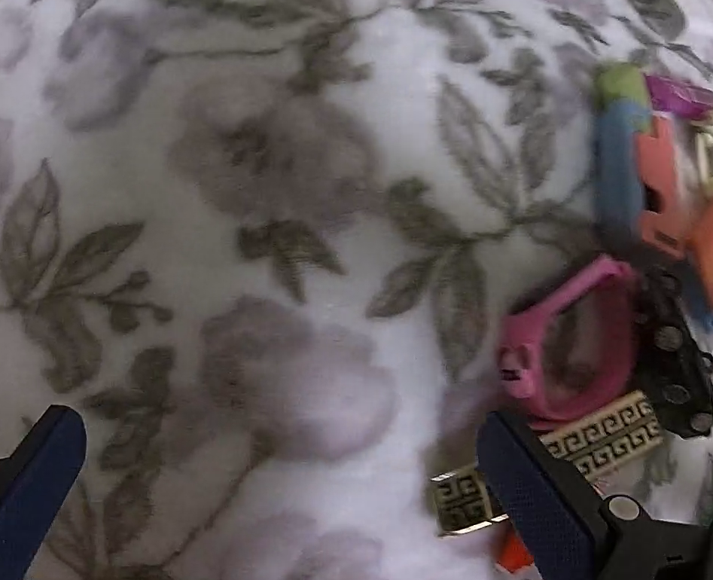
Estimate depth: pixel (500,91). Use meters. Maybe 0.174 m.
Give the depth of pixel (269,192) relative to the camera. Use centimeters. 14.9 cm from the camera.
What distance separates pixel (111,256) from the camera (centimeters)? It's 13.6 cm away.
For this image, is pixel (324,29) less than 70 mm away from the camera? No
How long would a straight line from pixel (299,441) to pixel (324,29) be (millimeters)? Best guess: 154 mm.
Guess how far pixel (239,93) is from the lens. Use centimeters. It's roughly 15.3 cm from the lens.
